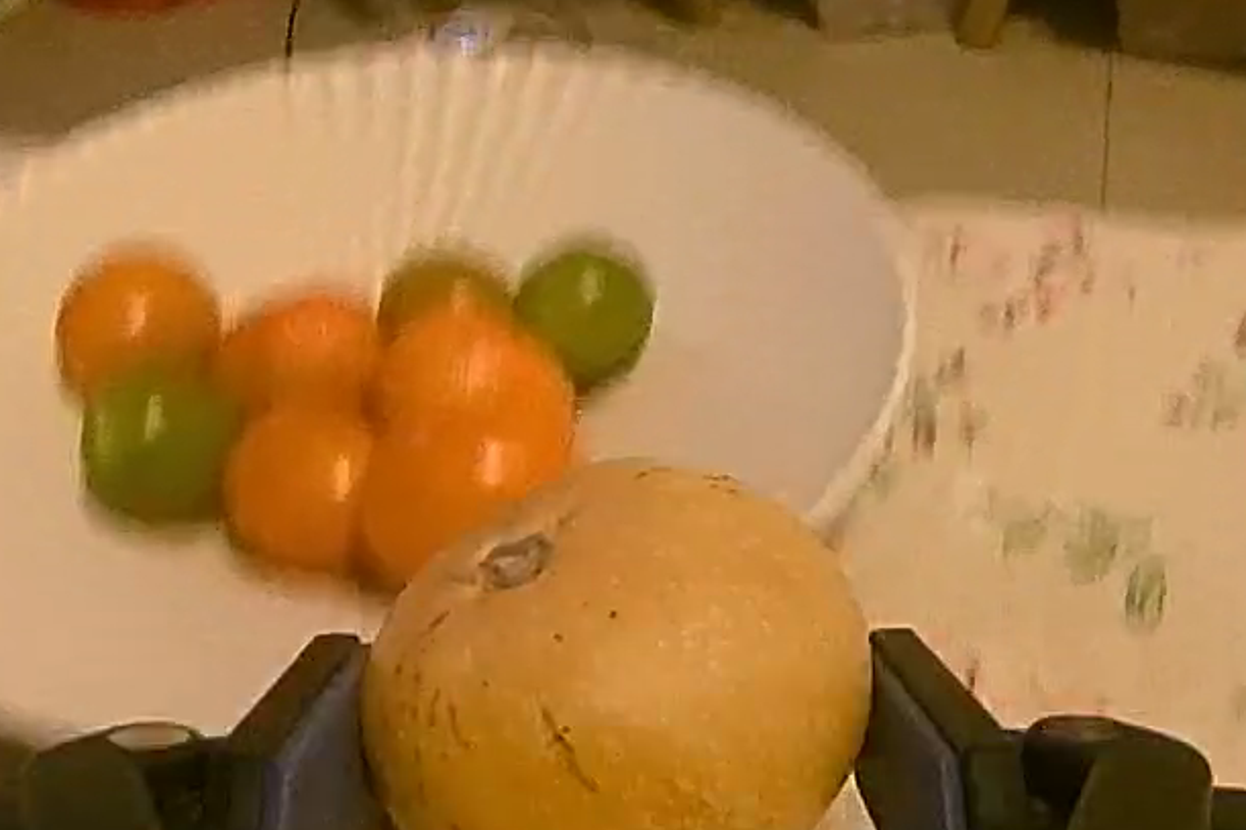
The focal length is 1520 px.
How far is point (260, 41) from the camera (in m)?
1.26
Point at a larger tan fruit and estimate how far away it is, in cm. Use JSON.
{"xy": [618, 694], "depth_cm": 11.9}
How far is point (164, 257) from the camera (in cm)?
30.2
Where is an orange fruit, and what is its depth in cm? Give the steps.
Location: (300, 463)
Edge pixels: (281, 565), (310, 400)
Apparent span = sqrt((310 - 281)**2 + (565 - 400)**2) = 168 px
Real span ~ 3.0 cm
Depth = focal length * real span / apparent span = 1520 * 3.0 / 168 = 27.1 cm
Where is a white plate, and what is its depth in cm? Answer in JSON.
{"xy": [64, 620], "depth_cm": 24.2}
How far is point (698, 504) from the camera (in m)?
0.13
